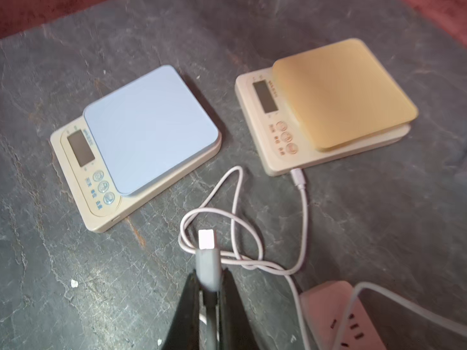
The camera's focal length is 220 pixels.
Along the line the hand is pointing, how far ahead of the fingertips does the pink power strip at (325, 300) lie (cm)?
5.4 cm

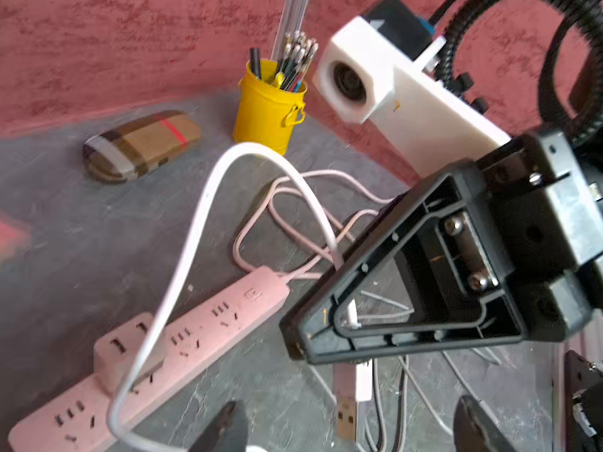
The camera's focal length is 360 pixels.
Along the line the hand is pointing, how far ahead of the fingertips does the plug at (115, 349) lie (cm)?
11.6 cm

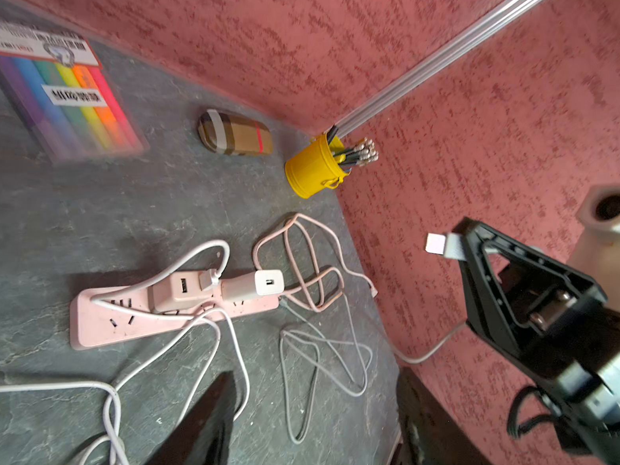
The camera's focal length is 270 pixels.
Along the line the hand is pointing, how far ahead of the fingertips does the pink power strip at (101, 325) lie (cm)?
10.1 cm

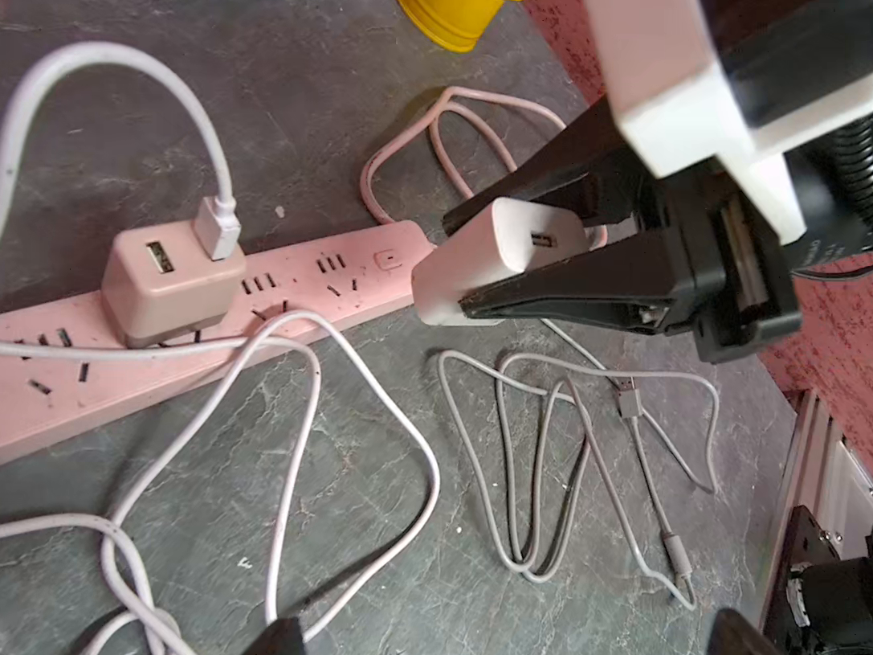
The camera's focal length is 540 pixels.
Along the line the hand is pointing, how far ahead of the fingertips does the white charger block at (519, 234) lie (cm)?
12.2 cm

